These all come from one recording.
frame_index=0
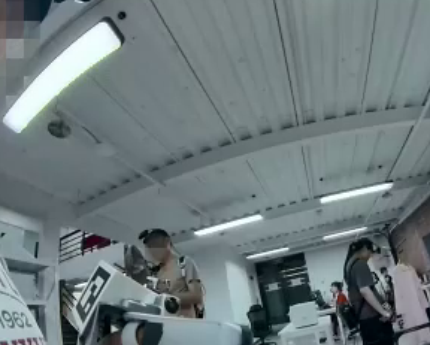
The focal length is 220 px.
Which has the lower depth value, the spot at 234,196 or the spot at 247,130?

the spot at 247,130

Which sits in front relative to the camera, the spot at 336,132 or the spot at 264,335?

the spot at 336,132

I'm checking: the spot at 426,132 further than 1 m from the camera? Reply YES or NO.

YES

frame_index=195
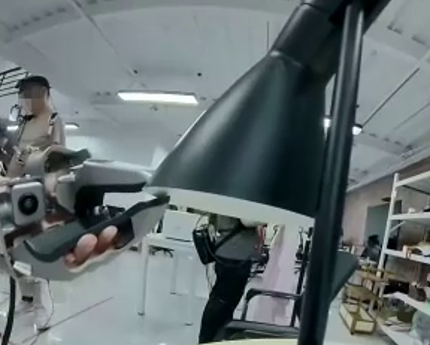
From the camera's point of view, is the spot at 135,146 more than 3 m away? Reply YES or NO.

YES

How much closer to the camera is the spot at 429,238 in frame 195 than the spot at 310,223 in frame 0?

2.84 m

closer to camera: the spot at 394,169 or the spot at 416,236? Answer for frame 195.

the spot at 416,236

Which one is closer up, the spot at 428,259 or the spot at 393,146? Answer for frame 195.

the spot at 428,259

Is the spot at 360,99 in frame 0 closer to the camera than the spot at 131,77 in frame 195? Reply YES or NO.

YES

